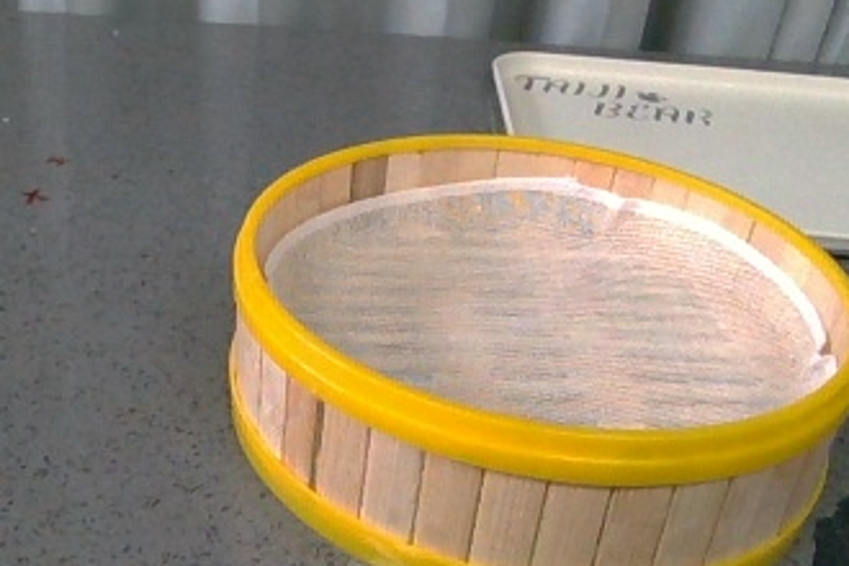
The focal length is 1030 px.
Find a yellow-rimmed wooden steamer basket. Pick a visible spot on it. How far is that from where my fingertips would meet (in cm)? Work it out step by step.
Where the fingertips would meet: pixel (374, 554), depth ≈ 10.2 cm
Yellow-rimmed wooden steamer basket: pixel (533, 513), depth ≈ 28.3 cm
Ahead = object depth - fingertip depth = 28.3 - 10.2 = 18.1 cm
Right of the fingertips ≈ 6.0 cm
Down from the fingertips ≈ 2.7 cm
Total distance = √(ahead² + right² + down²) = √(18.1² + 6.0² + 2.7²) = 19.3 cm
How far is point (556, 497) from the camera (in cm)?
27.8
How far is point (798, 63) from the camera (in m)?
0.79
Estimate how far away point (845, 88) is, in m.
0.73
